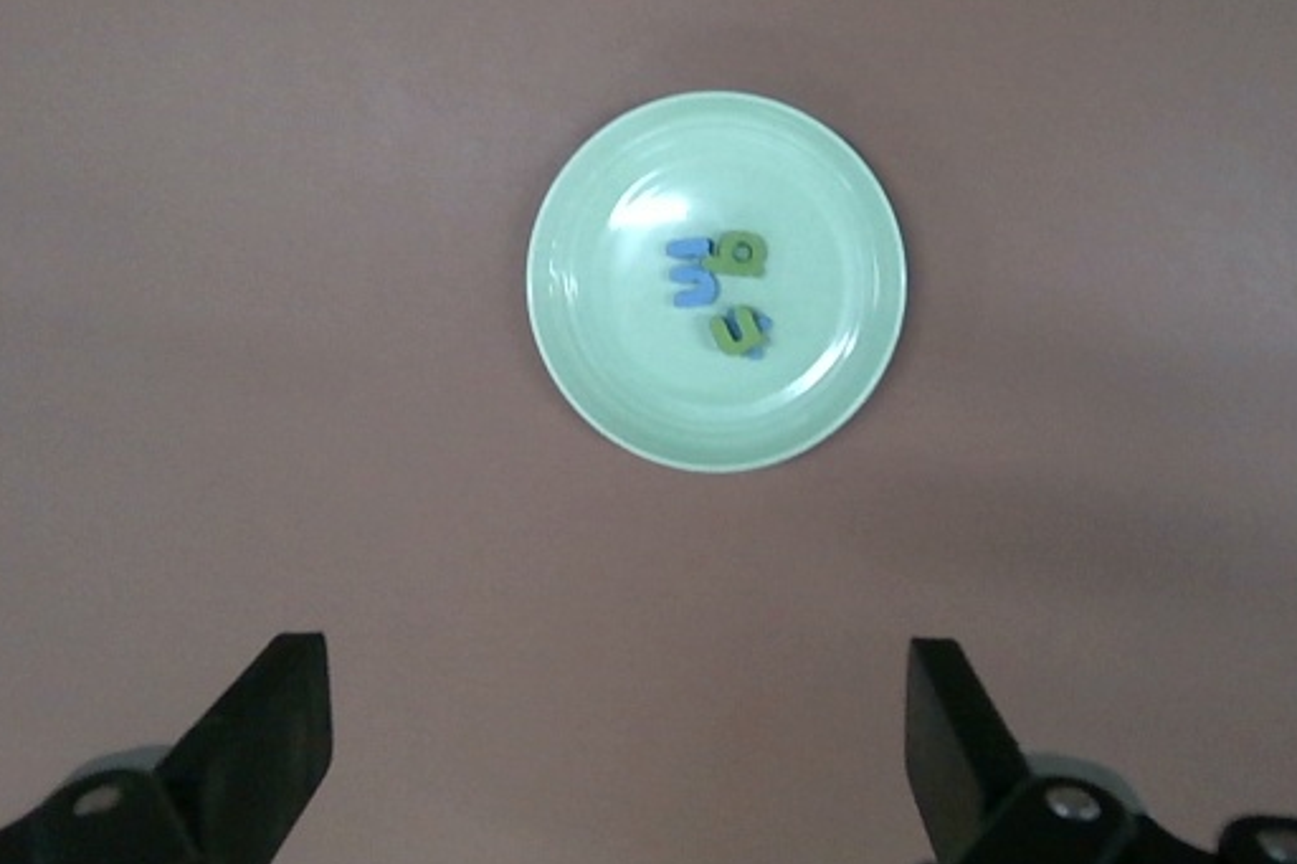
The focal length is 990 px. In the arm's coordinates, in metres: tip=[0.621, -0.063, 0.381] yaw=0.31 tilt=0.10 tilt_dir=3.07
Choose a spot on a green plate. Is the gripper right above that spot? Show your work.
Green plate: at (730, 363)
Going straight down, the gripper lands at: (724, 398)
Error right in the image ≈ 0.004 m
Error up in the image ≈ 0.020 m
Image right, in the arm's axes = (cos(yaw), sin(yaw)) = (cos(0.31), sin(0.31)) = (0.952, 0.305)
Image up, in the arm's axes = (-sin(yaw), cos(yaw)) = (-0.305, 0.952)
Move = error right × image right + error up × image up = 0.004 × (0.952, 0.305) + 0.020 × (-0.305, 0.952) = (-0.002, 0.020) m
Target = tip + move = (0.621, -0.063) + (-0.002, 0.020) = (0.619, -0.043) m
Distance to move = √((-0.002)² + 0.020²) = 0.02010 m
Lined up (within 0.02 m)? 0.02010 ≥ 0.02, so no
